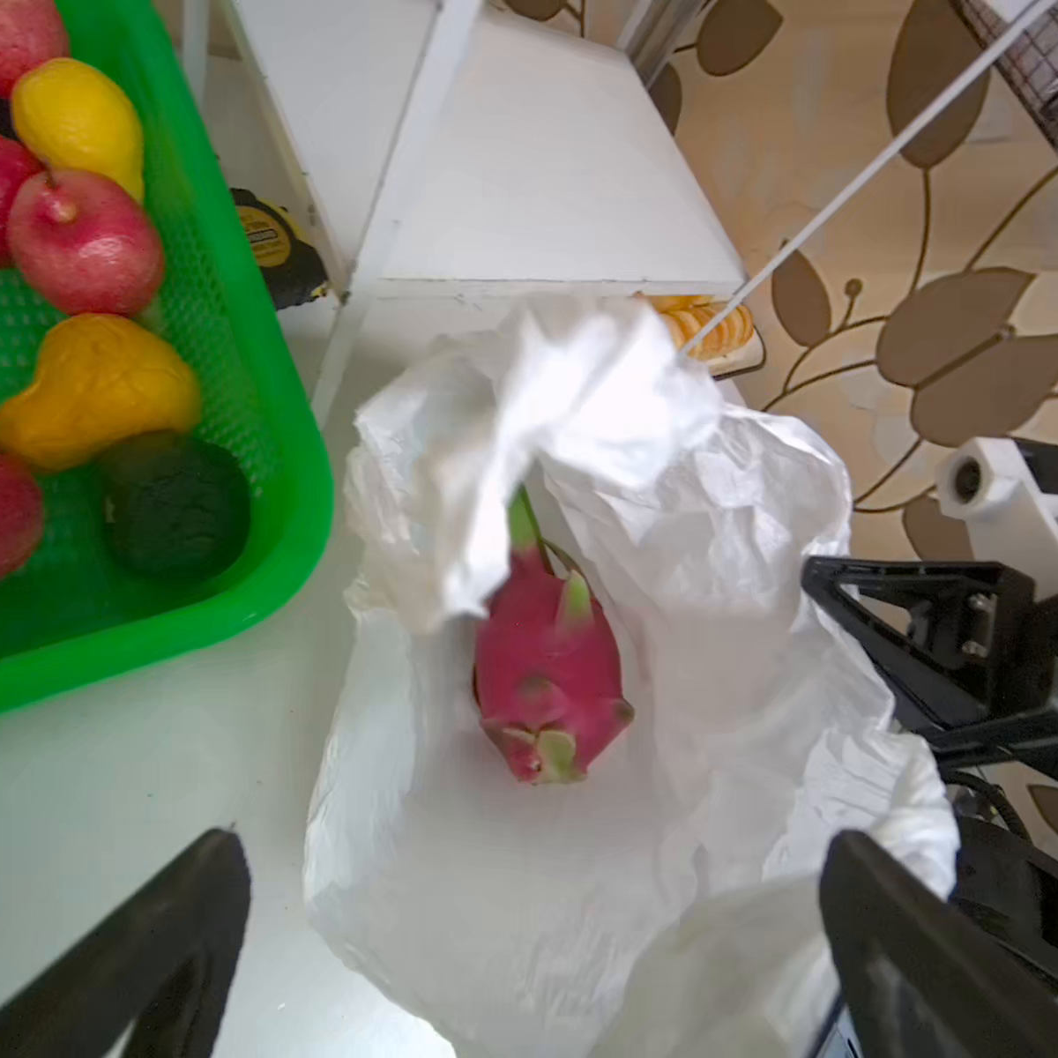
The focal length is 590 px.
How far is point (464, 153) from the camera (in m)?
0.292
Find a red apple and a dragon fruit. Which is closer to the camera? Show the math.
Red apple: at (83, 236), depth ≈ 26.9 cm
Dragon fruit: at (547, 655), depth ≈ 30.7 cm
Compare the depths: 26.9 < 30.7
Closer to the camera: red apple
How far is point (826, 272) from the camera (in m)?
0.627
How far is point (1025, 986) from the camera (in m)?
0.064
